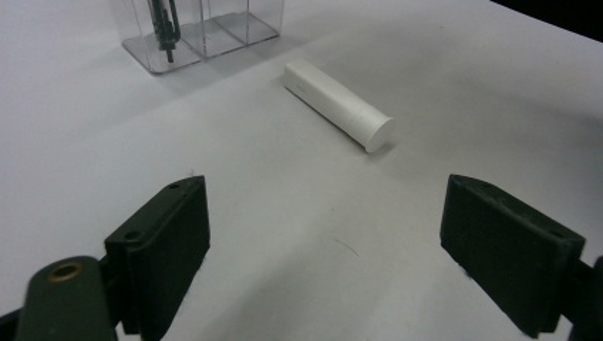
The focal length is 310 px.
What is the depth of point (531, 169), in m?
0.220
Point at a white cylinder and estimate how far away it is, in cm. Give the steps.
Location: (339, 104)
Edges: (287, 62), (389, 142)
Size in the image = √((389 − 287)² + (142 − 62)²) = 130 px
Real size ≈ 9.4 cm
Depth = focal length × real size / size in the image = 310 × 9.4 / 130 = 22.4 cm
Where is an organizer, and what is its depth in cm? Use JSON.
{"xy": [202, 39], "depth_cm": 23.3}
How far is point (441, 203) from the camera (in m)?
0.188
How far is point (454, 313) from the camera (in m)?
0.146
